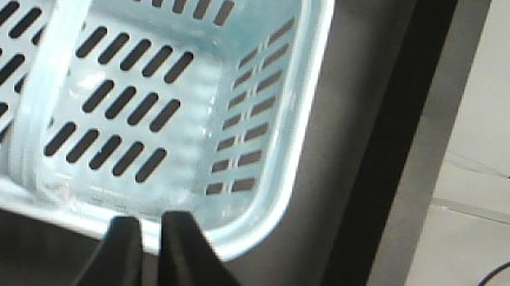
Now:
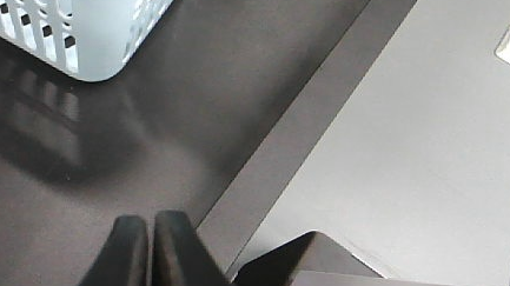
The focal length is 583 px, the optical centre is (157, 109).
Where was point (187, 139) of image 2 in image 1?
[281, 250]
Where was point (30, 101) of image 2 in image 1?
hidden
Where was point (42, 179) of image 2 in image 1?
out of view
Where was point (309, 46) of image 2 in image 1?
[359, 117]
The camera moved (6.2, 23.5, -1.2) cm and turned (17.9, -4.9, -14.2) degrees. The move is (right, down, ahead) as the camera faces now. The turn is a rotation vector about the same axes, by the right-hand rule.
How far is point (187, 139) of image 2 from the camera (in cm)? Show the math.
In image 1: (281, 250)
Lens distortion: small
Without the rotation = (281, 250) rotated by (-17.9, 4.9, 14.2) degrees = (286, 510)
Shift in y = 510 − 139 = 371 px
Pixels from centre = 510 − 109 = 401 px
Depth = (focal length × move down − pixels from centre × move ahead) ÷ shift = (583 × 23.5 − 401 × (-1.2)) ÷ 371 = (13700.5 − (-481.2)) ÷ 371 = 14181.7 ÷ 371 = 38.2 cm
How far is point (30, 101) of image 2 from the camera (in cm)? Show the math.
In image 1: hidden, so can't triangulate
Depth ≈ 38.3 cm
